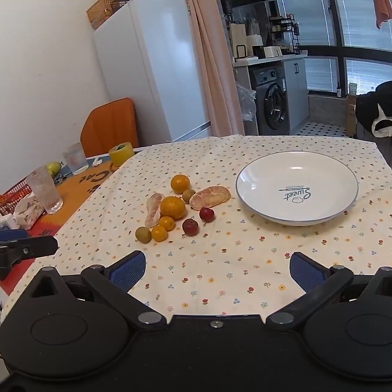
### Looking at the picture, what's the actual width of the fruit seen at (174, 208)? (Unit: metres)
About 0.045 metres.

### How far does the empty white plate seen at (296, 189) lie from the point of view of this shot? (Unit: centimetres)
It's roughly 38.2 centimetres from the lens.

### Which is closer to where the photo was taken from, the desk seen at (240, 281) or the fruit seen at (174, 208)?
Closer: the desk

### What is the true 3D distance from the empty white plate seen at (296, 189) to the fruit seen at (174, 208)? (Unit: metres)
Approximately 0.216 metres.

